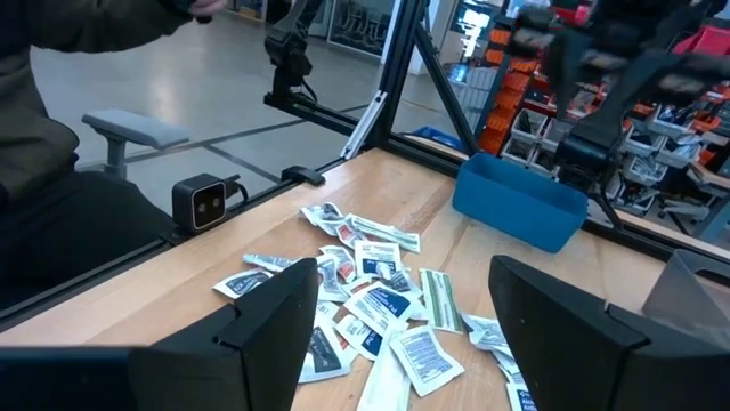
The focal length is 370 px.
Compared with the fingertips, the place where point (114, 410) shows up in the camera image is lower.
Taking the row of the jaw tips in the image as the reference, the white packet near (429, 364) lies below it.
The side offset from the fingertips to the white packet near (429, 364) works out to 40 mm to the right.
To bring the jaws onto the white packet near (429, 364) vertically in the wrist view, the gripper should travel 174 mm down.
